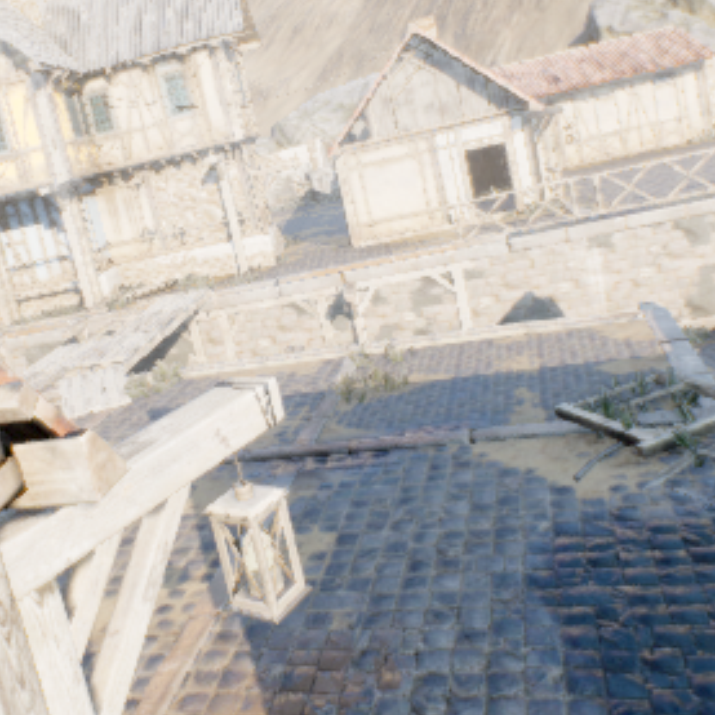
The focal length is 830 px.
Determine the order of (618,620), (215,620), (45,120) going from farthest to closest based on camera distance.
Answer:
1. (45,120)
2. (215,620)
3. (618,620)

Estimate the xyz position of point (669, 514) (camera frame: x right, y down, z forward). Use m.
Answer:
(2.63, 1.30, 7.83)

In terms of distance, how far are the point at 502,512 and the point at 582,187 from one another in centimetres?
2171

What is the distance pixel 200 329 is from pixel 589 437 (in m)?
14.8

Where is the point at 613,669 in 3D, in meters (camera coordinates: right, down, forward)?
(1.64, 2.03, 6.08)

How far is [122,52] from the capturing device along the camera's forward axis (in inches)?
912

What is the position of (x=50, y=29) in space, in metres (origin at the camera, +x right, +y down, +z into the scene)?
(-9.69, -10.40, 24.05)

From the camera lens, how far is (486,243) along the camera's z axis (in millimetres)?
21776

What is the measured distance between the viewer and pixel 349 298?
20.7 meters

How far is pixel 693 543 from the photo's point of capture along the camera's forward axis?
7360mm

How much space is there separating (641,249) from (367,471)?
14.6 m

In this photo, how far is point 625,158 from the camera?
32.9 m

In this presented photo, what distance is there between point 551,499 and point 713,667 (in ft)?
8.46

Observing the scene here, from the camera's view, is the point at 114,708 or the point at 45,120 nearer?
the point at 114,708

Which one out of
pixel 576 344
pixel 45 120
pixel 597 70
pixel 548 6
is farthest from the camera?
pixel 548 6

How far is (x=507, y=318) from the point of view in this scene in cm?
2247

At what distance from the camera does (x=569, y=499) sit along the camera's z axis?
8.38 meters

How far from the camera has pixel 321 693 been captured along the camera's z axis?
247 inches

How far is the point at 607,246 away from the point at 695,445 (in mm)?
13843

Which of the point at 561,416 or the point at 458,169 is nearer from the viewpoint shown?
the point at 561,416

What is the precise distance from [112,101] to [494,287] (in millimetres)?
12483

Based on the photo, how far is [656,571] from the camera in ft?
23.2

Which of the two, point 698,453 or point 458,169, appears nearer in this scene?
point 698,453
